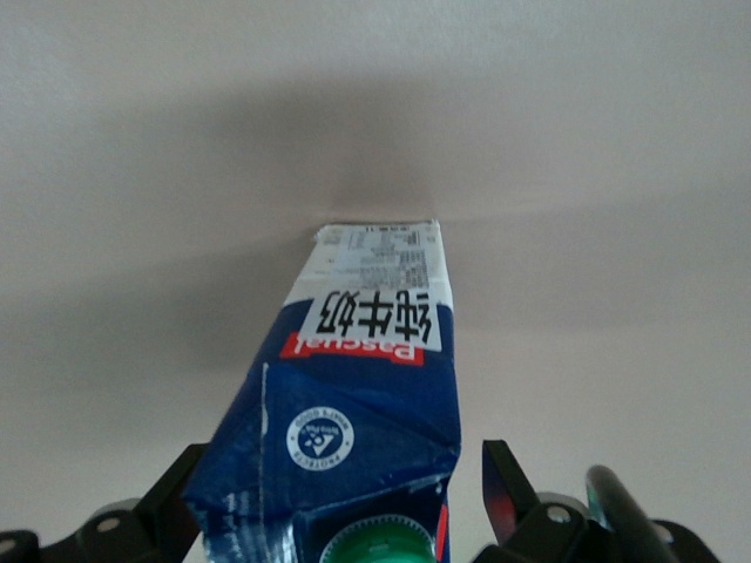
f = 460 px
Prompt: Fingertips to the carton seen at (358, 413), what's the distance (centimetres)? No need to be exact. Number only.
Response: 4

